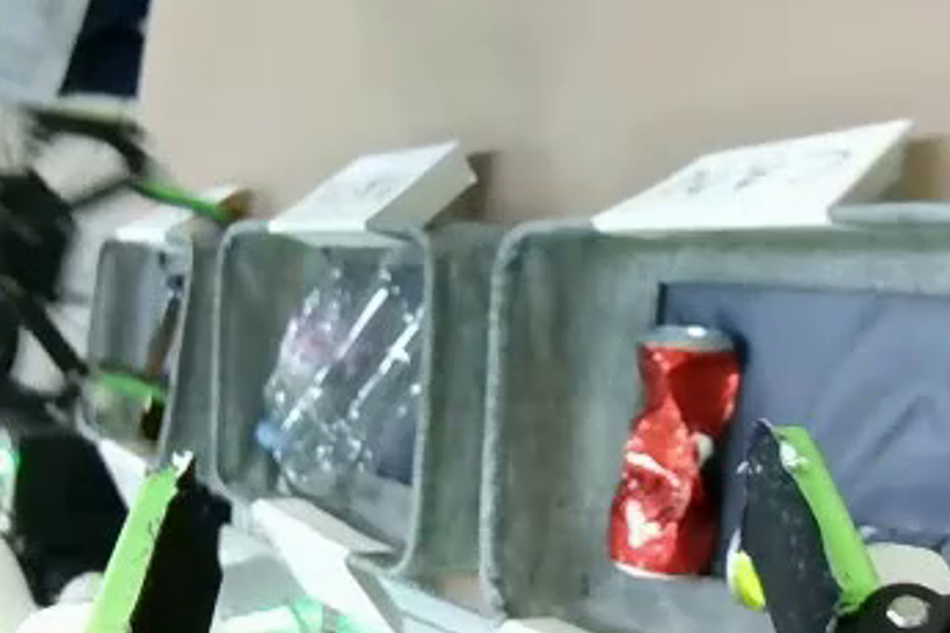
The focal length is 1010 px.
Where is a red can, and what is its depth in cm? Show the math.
Pixel: (670, 458)
Edge pixels: (622, 447), (718, 460)
Apparent span = sqrt((718 - 622)^2 + (460 - 447)^2) = 97 px
Physical span ≈ 5.1 cm
Distance = focal length * physical span / apparent span = 1010 * 5.1 / 97 = 53.1 cm
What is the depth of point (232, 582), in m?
1.084
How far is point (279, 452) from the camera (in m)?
0.790
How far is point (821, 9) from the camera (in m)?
0.506
